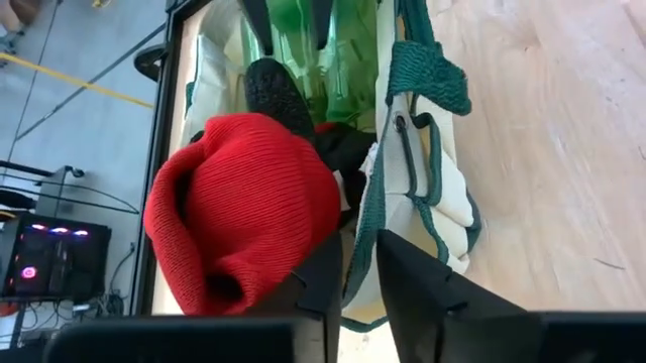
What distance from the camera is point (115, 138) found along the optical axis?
258.7 cm

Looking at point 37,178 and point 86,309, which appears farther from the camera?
point 37,178

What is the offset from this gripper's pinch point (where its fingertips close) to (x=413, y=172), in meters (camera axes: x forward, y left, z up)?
(0.019, -0.024, 0.024)

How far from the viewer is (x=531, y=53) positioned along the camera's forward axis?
23.3 centimetres

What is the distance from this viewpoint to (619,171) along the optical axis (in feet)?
0.619

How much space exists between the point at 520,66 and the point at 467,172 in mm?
87

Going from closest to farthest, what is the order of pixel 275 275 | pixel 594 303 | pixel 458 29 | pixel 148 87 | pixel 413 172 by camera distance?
1. pixel 275 275
2. pixel 413 172
3. pixel 594 303
4. pixel 458 29
5. pixel 148 87

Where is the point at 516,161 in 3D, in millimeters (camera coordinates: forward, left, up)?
(220, -129, 15)

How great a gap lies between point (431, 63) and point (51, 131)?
176.41 inches

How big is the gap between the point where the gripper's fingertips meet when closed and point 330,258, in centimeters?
2.8

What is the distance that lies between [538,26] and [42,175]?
3.810 metres

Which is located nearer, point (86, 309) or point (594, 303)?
point (594, 303)

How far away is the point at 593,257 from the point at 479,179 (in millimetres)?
77

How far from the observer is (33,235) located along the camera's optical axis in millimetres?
1934

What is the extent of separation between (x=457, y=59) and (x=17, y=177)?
13.247 feet

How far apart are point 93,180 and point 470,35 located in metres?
3.048

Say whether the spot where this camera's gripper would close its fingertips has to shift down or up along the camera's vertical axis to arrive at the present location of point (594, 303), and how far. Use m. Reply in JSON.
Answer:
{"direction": "down", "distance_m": 0.047}

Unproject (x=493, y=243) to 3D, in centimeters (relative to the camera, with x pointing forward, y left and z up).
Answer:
(21.4, -11.0, -3.9)

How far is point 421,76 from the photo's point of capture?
11.3 centimetres

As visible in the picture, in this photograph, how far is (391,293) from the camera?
8.9 cm

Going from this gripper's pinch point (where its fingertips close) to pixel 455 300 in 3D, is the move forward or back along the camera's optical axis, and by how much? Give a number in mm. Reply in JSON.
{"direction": "back", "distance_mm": 48}

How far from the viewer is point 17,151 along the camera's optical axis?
389.3 centimetres

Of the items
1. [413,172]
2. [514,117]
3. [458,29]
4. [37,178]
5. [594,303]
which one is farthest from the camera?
[37,178]

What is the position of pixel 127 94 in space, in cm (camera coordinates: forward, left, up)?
(271.0, 165.6, 75.7)

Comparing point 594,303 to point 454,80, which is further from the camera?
point 594,303

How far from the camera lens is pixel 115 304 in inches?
75.86

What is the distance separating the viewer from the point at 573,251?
0.624 ft
